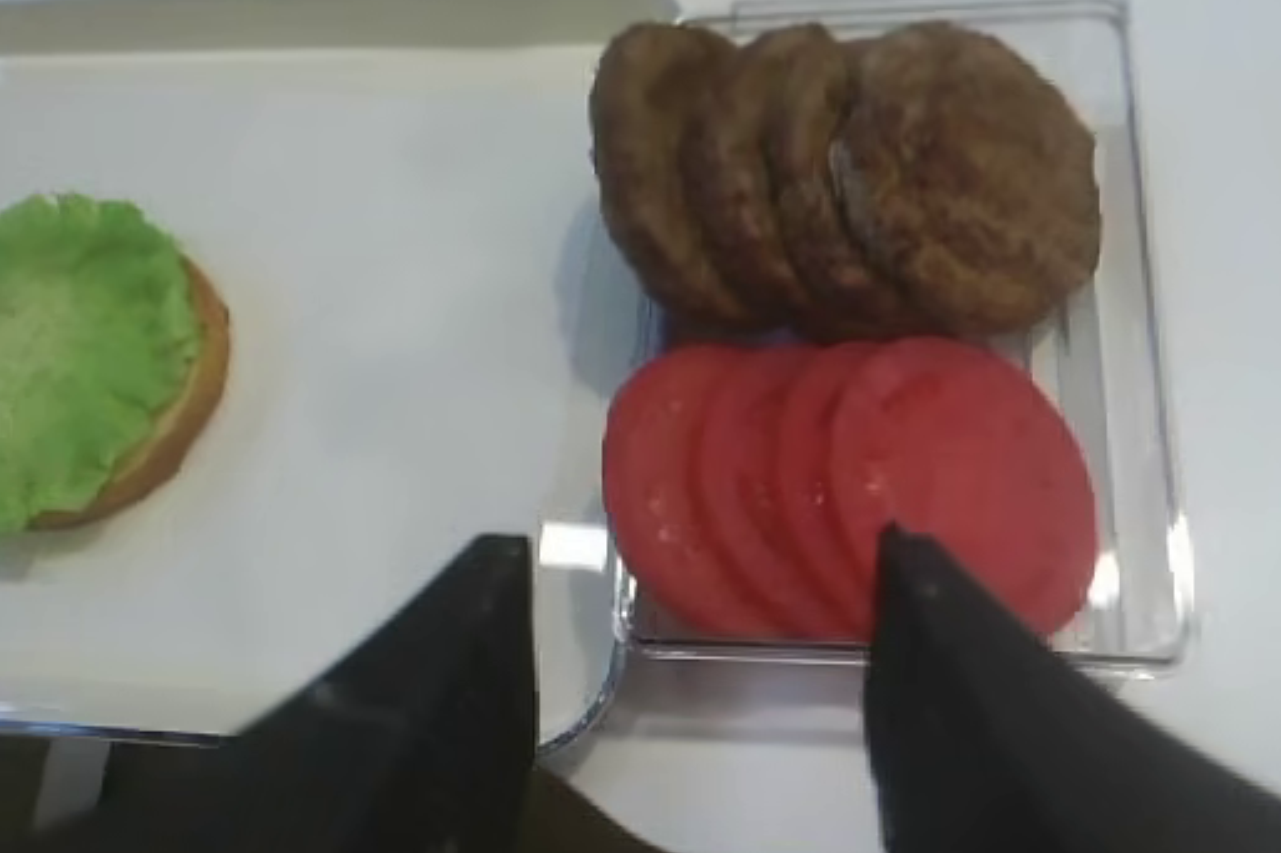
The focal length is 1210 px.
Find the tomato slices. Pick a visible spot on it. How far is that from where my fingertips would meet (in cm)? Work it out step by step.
Where the fingertips would meet: pixel (699, 624), depth: about 12.2 cm
Tomato slices: pixel (846, 483), depth: about 29.7 cm
Forward = object depth - fingertip depth = 29.7 - 12.2 = 17.5 cm
Right of the fingertips: about 3.6 cm
Down from the fingertips: about 0.1 cm
Total distance = sqrt(forward^2 + right^2 + down^2) = sqrt(17.5^2 + 3.6^2 + 0.1^2) = 17.9 cm
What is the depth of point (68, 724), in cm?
32.1
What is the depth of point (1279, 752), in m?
0.303
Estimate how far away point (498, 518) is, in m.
0.352
